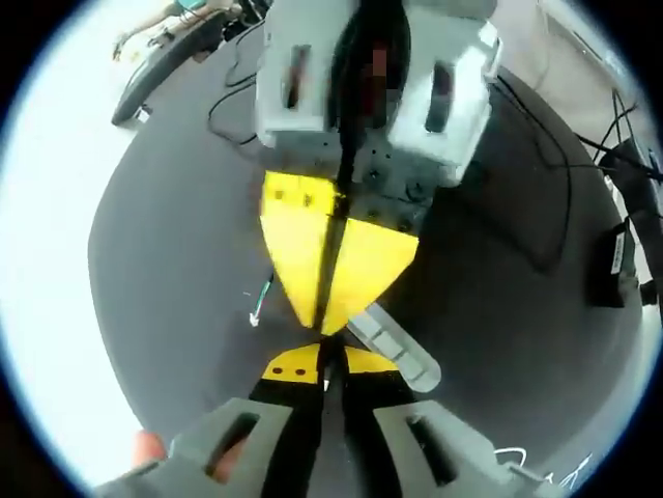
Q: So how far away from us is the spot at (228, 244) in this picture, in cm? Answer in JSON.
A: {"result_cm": 14.2}
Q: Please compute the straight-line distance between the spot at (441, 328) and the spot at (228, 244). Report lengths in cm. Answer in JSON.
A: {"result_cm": 14.7}
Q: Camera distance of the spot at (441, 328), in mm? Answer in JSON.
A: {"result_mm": 106}
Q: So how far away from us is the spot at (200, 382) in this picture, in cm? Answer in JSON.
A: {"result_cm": 13.3}
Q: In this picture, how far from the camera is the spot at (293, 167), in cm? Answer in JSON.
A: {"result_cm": 6.4}
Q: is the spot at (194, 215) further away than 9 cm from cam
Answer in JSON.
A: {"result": true}
